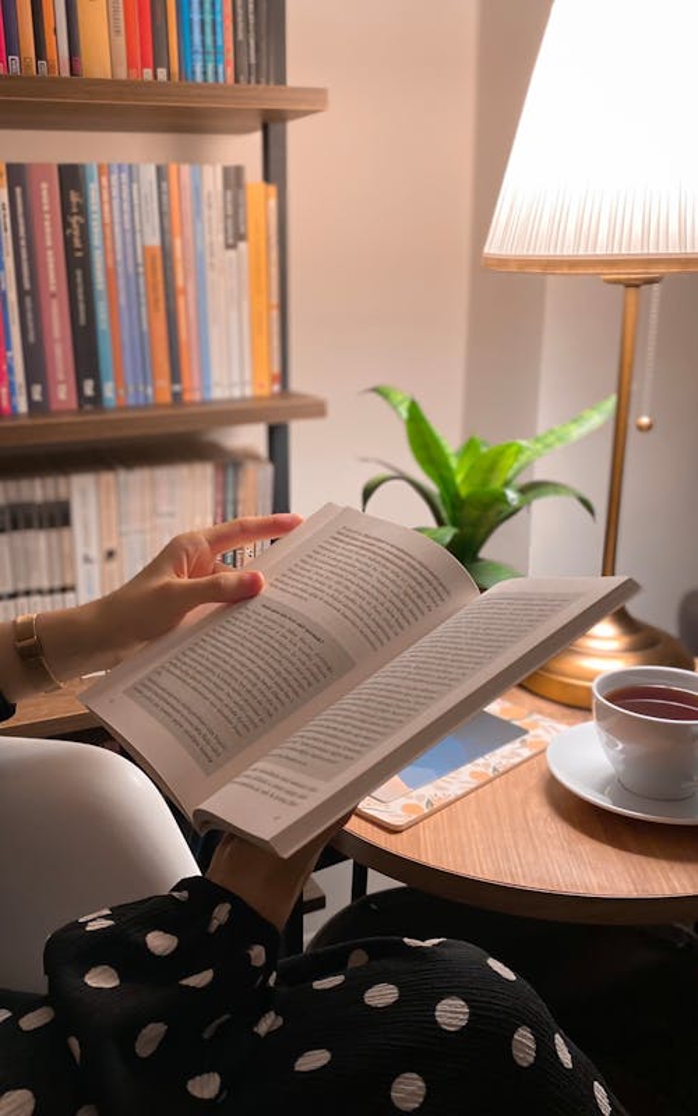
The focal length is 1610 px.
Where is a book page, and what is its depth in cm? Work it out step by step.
Pixel: (411, 707)
Opposite edges: (201, 820), (624, 578)
Span in the image = √((624 − 201)² + (820 − 578)²) = 487 px
True span ≈ 22.3 cm
Distance = focal length × true span ÷ span in the image = 1610 × 22.3 ÷ 487 = 73.7 cm
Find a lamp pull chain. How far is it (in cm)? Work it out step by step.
Pixel: (649, 363)
Opposite edges: (644, 433), (656, 283)
Span in the image = √((656 − 644)² + (433 − 283)²) = 150 px
True span ≈ 11.2 cm
Distance = focal length × true span ÷ span in the image = 1610 × 11.2 ÷ 150 = 120.2 cm
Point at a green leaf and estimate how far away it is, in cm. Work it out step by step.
Pixel: (568, 431)
Opposite edges: (514, 474), (614, 402)
Span in the image = √((614 − 514)² + (474 − 402)²) = 123 px
True span ≈ 8.4 cm
Distance = focal length × true span ÷ span in the image = 1610 × 8.4 ÷ 123 = 110.0 cm
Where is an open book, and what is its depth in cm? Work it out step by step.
Pixel: (332, 675)
Opposite edges: (136, 755), (630, 579)
Span in the image = √((630 − 136)² + (755 − 579)²) = 524 px
True span ≈ 25.3 cm
Distance = focal length × true span ÷ span in the image = 1610 × 25.3 ÷ 524 = 77.7 cm
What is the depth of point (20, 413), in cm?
109.6
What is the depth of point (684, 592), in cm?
124.1
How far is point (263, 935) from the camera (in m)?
0.72
